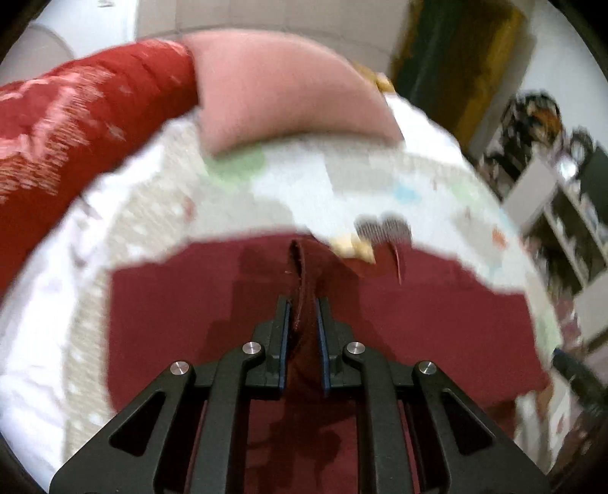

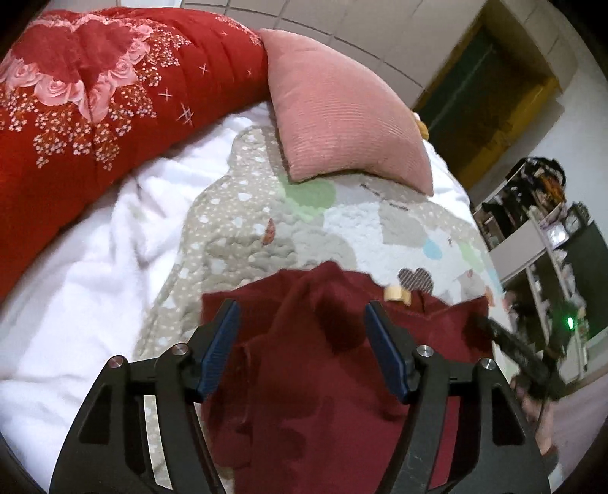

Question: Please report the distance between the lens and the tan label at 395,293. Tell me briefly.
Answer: 10.8 inches, roughly.

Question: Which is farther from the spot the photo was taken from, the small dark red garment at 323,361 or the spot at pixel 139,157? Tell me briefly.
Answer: The spot at pixel 139,157, by depth.

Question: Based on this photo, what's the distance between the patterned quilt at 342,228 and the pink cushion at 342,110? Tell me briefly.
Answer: That's roughly 6.9 inches.

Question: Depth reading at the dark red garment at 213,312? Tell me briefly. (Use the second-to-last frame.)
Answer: Depth: 5.9 inches.

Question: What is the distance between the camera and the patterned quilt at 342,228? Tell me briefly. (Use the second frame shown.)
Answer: Roughly 12.7 inches from the viewpoint.

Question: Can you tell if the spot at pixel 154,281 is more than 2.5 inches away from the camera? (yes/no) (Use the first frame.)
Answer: Yes.

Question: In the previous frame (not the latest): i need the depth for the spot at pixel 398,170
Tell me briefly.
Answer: The spot at pixel 398,170 sits about 14.7 inches away.

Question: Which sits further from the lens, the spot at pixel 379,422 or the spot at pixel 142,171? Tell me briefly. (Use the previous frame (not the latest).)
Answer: The spot at pixel 142,171, by depth.

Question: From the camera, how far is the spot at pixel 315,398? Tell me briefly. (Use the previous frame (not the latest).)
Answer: Maybe 5.3 inches.

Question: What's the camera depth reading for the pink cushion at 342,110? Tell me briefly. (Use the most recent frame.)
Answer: It's about 11.7 inches away.

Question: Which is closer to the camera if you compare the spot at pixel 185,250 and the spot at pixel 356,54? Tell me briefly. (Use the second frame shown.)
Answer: I'd say the spot at pixel 185,250.

